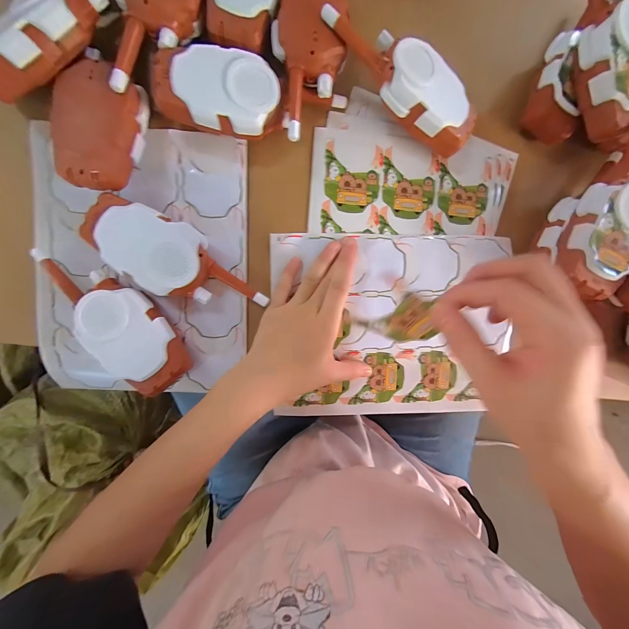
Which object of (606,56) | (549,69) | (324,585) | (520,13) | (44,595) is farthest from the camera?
(520,13)

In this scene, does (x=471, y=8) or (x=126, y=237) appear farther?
(x=471, y=8)

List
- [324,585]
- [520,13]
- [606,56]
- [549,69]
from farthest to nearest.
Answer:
[520,13] > [549,69] > [606,56] > [324,585]

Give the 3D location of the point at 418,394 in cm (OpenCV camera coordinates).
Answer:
(11.6, 9.0, 30.4)

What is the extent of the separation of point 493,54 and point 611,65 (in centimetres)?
16.8

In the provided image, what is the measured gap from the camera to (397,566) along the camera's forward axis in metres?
0.16

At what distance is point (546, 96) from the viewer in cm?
27.6

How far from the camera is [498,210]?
0.991 feet

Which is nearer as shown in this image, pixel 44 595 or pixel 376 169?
pixel 44 595

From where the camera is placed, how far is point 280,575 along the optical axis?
0.16 m

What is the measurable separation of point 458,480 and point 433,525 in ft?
0.73

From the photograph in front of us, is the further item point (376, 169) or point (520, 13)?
point (520, 13)

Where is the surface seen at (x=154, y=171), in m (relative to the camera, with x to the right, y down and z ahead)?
(-0.155, -0.139, 0.264)

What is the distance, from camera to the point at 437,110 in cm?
24.9

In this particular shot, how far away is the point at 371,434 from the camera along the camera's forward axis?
371 millimetres

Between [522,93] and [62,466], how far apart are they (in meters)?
0.68

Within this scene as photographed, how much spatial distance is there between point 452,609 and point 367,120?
382 mm

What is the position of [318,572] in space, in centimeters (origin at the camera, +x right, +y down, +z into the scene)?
(0.2, 15.2, 16.1)

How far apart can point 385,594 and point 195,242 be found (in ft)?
0.93

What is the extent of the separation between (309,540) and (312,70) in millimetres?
382

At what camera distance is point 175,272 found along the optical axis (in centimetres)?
24.3

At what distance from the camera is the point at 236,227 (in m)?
0.27

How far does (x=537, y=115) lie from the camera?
0.28m
